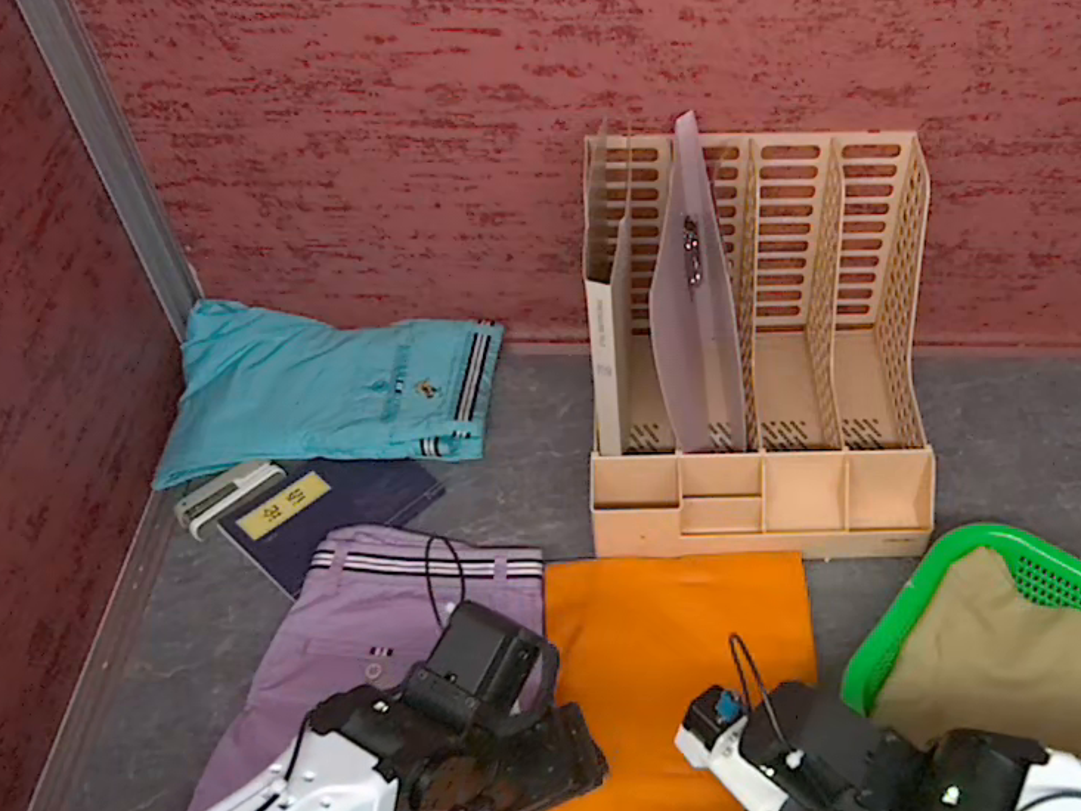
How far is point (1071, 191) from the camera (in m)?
1.101
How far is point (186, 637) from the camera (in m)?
1.003
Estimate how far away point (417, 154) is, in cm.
106.5
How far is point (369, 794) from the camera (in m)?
0.567
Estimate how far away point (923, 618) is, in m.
0.926
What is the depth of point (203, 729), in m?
0.941
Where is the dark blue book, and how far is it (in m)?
(282, 535), 1.050 m
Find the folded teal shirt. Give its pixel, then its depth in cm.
(260, 387), 115.5 cm
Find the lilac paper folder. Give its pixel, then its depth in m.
(699, 362), 1.201 m
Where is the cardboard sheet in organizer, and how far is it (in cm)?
(606, 300), 86.4 cm
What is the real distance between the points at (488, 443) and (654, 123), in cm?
37.1
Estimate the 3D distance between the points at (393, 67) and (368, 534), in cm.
44.0
